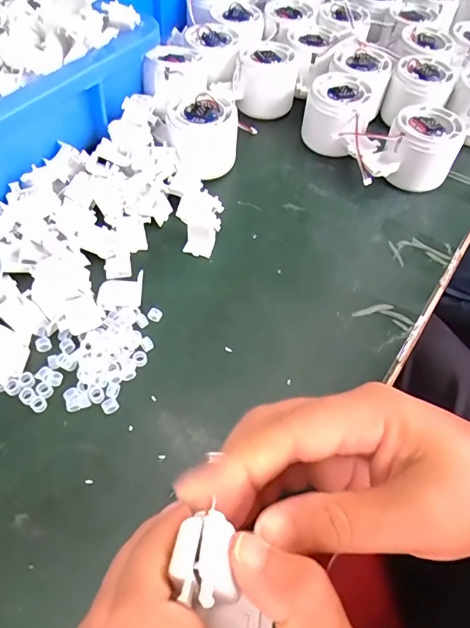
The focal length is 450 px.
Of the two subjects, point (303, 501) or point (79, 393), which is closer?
point (303, 501)

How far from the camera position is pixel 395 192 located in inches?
15.73

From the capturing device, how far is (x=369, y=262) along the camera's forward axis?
13.89 inches

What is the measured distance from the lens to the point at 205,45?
0.431 meters

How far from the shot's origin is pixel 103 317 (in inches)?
11.80

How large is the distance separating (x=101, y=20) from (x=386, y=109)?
273mm

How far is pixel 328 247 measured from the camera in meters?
0.362

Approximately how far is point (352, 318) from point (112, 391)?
169mm

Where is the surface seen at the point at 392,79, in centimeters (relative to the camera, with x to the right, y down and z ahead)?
(14.7, -21.9, 42.6)

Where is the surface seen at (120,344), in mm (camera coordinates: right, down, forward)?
(-73, 19, 291)

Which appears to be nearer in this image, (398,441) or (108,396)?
(398,441)

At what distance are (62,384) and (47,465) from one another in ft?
0.159

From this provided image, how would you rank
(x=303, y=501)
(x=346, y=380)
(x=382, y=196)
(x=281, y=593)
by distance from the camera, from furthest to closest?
1. (x=382, y=196)
2. (x=346, y=380)
3. (x=303, y=501)
4. (x=281, y=593)

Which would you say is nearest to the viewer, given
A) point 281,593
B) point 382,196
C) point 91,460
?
point 281,593

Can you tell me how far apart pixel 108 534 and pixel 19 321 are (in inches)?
5.68

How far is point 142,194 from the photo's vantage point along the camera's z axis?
0.363 meters

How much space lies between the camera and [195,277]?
335mm

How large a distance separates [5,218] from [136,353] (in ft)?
0.480

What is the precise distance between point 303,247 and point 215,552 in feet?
0.816

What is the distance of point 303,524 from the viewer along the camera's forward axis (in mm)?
169

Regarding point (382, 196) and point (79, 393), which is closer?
point (79, 393)

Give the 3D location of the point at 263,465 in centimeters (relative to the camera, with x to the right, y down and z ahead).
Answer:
(1.1, 5.6, 16.8)

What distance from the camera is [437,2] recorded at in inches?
20.19
